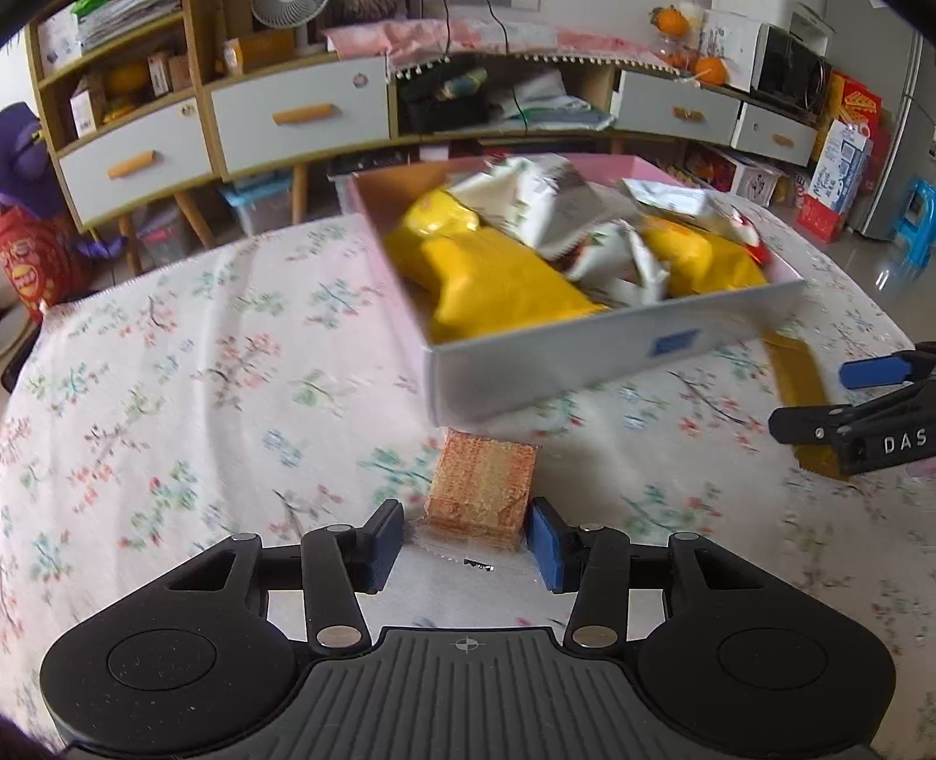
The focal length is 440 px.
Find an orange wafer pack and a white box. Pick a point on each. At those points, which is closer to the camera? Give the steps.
Orange wafer pack: at (482, 488), depth ~ 14.1 cm
White box: at (585, 363), depth ~ 18.6 cm
Depths: 14.1 < 18.6
Closer: orange wafer pack
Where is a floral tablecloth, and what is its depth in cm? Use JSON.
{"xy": [175, 380], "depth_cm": 20.5}
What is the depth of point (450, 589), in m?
0.146
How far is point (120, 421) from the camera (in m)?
0.186
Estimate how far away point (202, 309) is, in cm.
24.2
